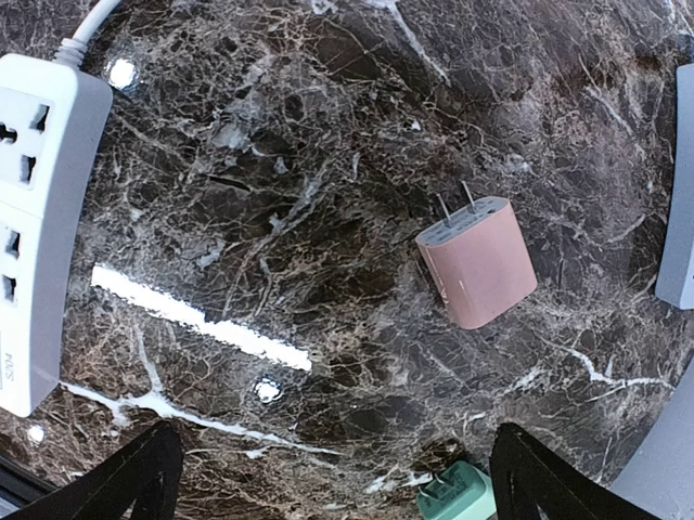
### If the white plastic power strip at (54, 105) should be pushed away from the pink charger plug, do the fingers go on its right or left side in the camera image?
Right.

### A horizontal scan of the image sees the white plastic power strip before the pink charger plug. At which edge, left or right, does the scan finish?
Right.

